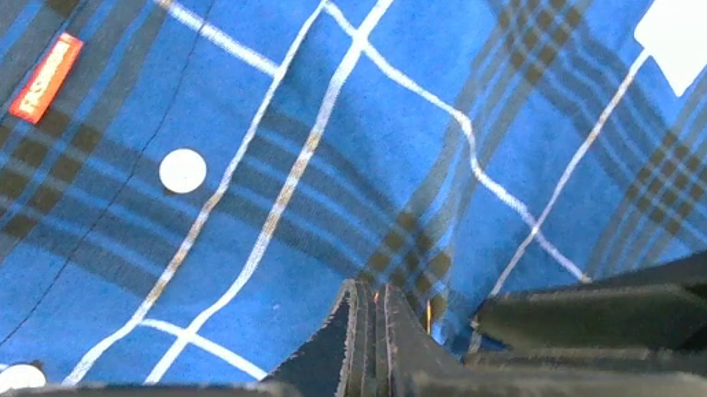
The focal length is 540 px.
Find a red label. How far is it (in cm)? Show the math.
Location: (45, 78)
Opposite edges: (21, 118), (75, 37)
Size in the image = √((75 - 21)² + (118 - 37)²) = 97 px
Real size ≈ 2.6 cm
Depth = focal length × real size / size in the image = 540 × 2.6 / 97 = 14.5 cm
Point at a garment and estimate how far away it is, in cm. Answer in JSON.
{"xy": [522, 105], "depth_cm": 20.7}
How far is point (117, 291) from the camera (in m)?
0.160
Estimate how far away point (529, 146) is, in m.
0.211
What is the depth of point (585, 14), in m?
0.211
